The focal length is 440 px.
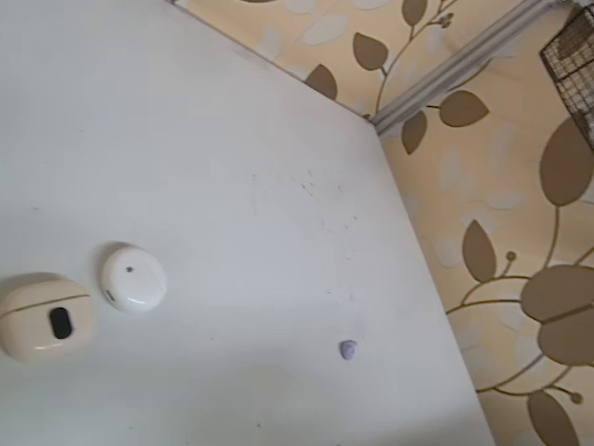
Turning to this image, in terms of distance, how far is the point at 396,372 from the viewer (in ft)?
1.865

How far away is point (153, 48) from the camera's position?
0.498 metres

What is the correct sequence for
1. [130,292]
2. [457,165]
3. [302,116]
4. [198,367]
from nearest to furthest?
[130,292] < [198,367] < [302,116] < [457,165]

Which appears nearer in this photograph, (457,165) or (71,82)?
(71,82)

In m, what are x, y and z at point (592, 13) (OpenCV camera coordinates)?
(0.470, -0.311, 0.708)

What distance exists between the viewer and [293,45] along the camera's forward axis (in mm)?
725

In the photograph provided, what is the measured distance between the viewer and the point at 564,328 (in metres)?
0.712

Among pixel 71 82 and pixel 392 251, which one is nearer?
pixel 71 82

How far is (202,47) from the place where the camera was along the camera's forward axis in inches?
22.58

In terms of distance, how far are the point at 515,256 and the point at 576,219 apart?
0.109 metres

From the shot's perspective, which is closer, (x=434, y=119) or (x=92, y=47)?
(x=92, y=47)

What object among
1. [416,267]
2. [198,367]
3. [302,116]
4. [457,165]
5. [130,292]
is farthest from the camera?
[457,165]

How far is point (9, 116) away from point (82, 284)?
5.29 inches

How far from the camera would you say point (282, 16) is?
2.206 feet

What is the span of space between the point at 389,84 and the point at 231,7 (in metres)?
0.381

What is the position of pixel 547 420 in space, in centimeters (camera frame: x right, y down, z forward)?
(40.8, 30.3, 70.6)

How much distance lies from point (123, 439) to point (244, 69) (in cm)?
48.7

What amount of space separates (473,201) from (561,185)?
14.7 cm

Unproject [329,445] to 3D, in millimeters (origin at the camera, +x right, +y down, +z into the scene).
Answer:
(31, 204, 421)

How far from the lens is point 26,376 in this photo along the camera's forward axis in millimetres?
260

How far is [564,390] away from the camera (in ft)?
2.291

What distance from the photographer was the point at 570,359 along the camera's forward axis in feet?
2.297

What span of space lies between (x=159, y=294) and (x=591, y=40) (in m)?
0.771
